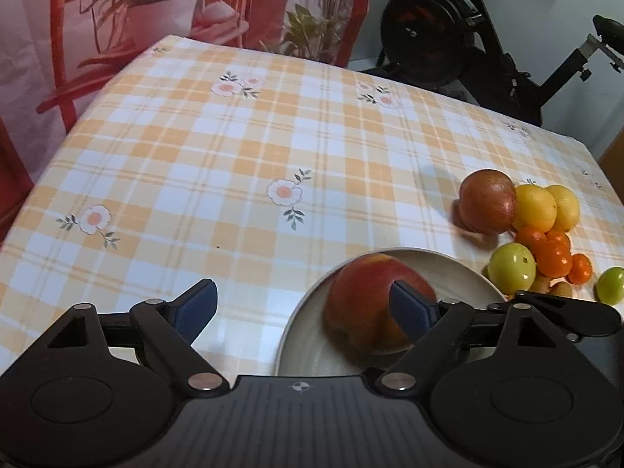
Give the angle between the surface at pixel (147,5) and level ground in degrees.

88 deg.

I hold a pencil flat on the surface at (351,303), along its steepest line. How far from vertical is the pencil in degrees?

38 deg.

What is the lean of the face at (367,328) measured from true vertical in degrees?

29 deg.

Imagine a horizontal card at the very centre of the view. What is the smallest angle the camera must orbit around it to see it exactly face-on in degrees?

36 deg.

